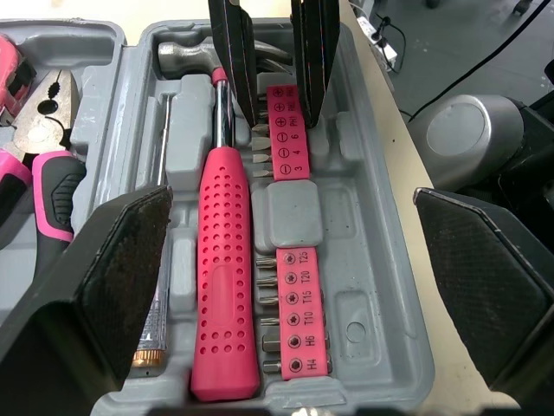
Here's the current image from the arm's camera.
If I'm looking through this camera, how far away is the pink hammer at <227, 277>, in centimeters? 13.2 cm.
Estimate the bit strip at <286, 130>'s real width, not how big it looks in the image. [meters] 0.017 m.
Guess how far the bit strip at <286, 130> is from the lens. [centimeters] 16.0 cm.
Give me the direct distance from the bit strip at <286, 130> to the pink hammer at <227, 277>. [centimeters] 7.3 cm.
